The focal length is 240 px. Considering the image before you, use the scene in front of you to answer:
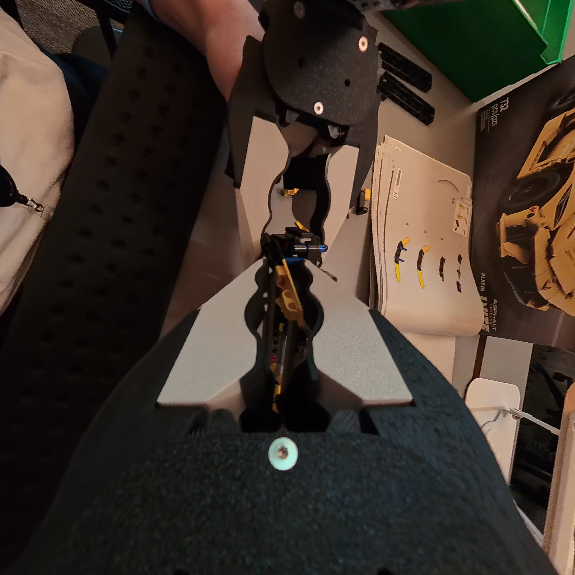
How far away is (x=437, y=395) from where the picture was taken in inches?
2.54

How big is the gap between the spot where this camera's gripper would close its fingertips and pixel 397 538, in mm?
127

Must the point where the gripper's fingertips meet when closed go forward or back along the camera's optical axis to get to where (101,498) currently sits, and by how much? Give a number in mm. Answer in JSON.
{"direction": "back", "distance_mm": 109}

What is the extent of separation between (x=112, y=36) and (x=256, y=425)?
3.414 ft

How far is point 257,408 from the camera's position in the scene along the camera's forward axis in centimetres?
13.1

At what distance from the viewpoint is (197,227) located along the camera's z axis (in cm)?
24.8

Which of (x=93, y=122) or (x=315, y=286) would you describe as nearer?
(x=315, y=286)

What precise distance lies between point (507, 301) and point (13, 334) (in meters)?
0.568

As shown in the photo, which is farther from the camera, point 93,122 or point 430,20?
point 430,20

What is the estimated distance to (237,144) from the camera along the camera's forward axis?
13.8cm

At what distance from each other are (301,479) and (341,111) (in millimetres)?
179

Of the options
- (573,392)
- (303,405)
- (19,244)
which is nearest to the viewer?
(303,405)

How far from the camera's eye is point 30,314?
0.183 m

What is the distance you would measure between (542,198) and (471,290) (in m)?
0.150

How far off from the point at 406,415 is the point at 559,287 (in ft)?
1.359

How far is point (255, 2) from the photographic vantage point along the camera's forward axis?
0.851ft

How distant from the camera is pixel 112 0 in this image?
23.7cm

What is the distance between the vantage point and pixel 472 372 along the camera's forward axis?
1.385ft

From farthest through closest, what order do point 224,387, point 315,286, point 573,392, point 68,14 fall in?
point 68,14 > point 573,392 > point 315,286 > point 224,387

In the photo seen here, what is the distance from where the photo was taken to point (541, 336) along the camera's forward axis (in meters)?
0.328

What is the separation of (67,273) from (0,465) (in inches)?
5.82

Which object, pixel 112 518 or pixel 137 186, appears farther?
pixel 137 186

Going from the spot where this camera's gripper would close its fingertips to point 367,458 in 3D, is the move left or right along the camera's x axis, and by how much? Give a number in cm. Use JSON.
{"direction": "right", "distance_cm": 1.7}

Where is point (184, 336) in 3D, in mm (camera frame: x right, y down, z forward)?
(-36, 17, 83)

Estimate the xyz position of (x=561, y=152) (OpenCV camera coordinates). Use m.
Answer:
(0.361, -0.178, 0.319)

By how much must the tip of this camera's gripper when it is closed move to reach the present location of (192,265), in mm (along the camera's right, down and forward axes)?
(-96, -7, 94)

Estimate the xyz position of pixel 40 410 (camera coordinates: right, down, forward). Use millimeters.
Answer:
(-191, 95, 186)
